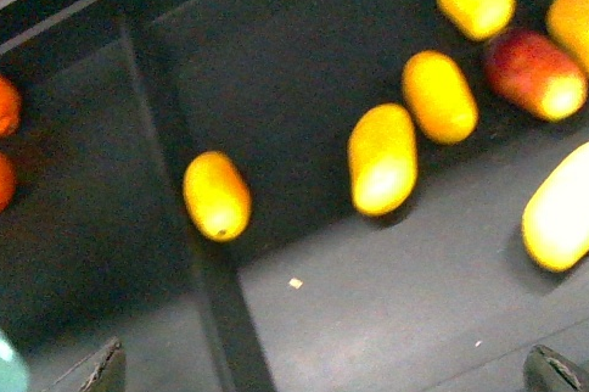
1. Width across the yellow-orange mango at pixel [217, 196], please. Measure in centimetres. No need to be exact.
Somewhere near 7 centimetres.
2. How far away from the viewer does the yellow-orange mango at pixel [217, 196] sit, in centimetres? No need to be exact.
Depth: 51 centimetres.
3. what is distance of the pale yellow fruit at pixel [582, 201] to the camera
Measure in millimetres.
The camera is 387 millimetres from the pale yellow fruit at pixel [582, 201].
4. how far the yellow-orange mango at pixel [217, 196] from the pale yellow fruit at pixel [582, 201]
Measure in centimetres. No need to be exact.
Straight line: 34 centimetres.
